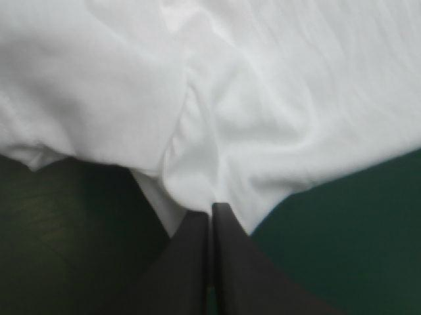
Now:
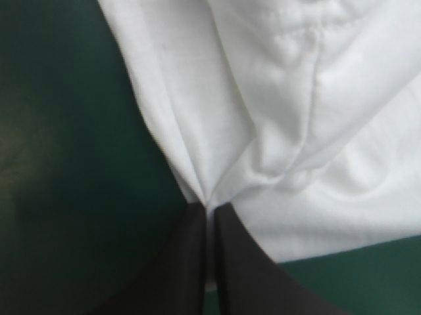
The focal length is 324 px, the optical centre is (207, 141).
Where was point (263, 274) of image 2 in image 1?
on the gripper
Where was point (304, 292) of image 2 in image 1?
on the gripper
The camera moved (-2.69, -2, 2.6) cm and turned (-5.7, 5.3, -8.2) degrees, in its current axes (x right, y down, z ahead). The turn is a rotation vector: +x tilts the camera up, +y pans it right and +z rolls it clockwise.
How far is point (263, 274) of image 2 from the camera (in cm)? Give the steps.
Same point in image 1: it moves with the camera, so can't triangulate
Depth: about 7.3 cm
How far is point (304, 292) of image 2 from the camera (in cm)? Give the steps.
Same point in image 1: it moves with the camera, so can't triangulate
Depth: about 6.5 cm
